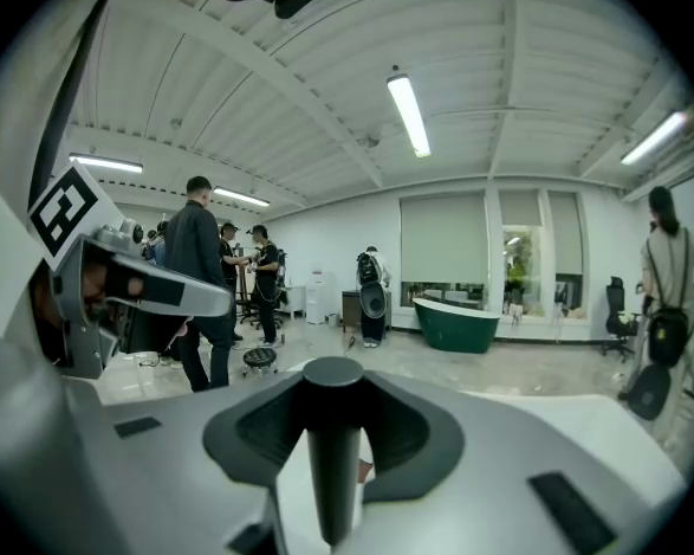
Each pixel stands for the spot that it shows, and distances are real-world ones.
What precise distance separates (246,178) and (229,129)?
1.13 meters

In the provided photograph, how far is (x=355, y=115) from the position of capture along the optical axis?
1.67m

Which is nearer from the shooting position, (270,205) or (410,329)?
(410,329)

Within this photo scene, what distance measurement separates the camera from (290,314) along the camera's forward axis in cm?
416.9

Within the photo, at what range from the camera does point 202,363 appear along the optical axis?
1.59 meters

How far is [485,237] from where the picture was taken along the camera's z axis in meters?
2.62

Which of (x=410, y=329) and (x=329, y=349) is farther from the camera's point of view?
(x=410, y=329)

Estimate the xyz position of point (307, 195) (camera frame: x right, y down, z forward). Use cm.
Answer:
(-88.8, -189.6, 385.1)

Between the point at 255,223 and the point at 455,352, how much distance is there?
5.45 metres

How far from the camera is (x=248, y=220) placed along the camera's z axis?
4439 millimetres

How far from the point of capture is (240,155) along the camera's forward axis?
2181mm

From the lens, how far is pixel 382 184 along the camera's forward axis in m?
3.04

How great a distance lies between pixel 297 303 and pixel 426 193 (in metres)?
3.66

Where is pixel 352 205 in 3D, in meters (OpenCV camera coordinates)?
(0.136, -1.550, 3.672)

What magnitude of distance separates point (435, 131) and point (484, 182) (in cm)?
142.0

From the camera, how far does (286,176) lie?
9.789 ft

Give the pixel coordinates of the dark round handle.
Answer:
(333, 451)

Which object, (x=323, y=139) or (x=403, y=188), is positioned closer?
(x=323, y=139)
